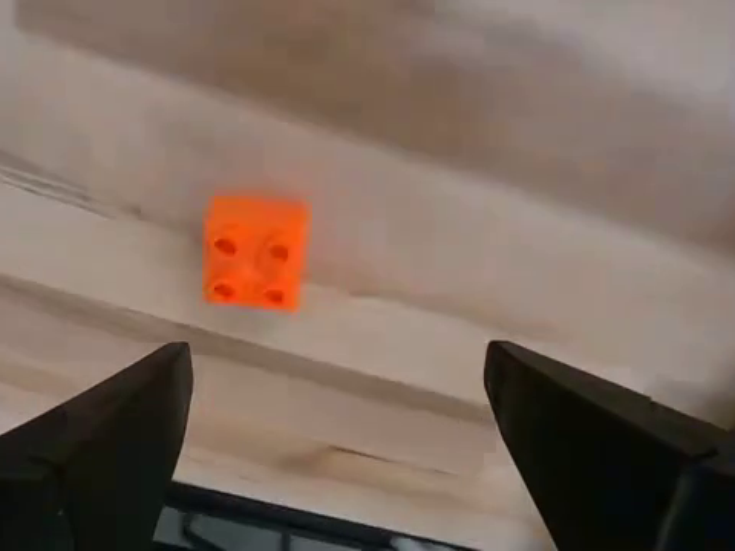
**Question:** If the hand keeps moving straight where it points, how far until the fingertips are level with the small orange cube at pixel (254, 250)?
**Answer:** Estimated 4.4 cm.

